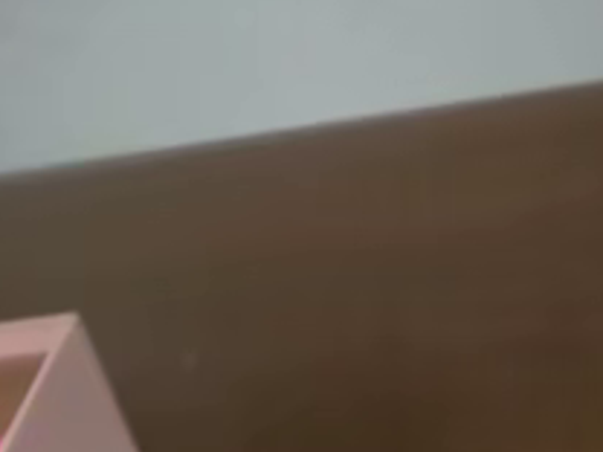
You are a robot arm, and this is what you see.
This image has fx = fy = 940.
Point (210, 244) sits 53.3 cm from the camera.
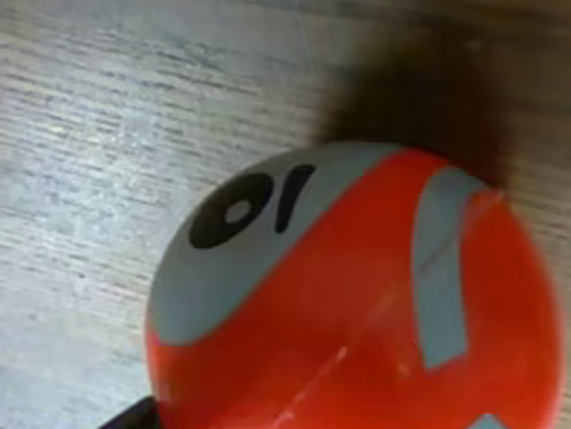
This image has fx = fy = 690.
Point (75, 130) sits 13.9 cm from the camera.
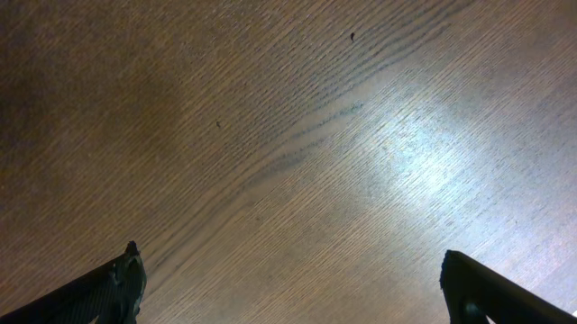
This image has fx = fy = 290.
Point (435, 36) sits 18.7 cm from the camera.
